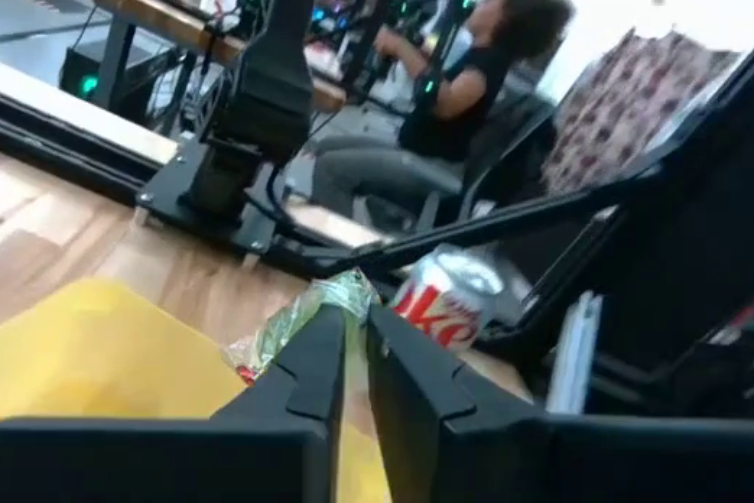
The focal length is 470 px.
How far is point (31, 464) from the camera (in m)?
0.035
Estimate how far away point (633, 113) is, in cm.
274.7
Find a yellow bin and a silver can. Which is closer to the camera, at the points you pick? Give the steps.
Yellow bin: pixel (93, 357), depth ≈ 25.4 cm
Silver can: pixel (452, 286), depth ≈ 31.7 cm
Depths: 25.4 < 31.7
Closer: yellow bin
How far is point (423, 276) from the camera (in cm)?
33.0
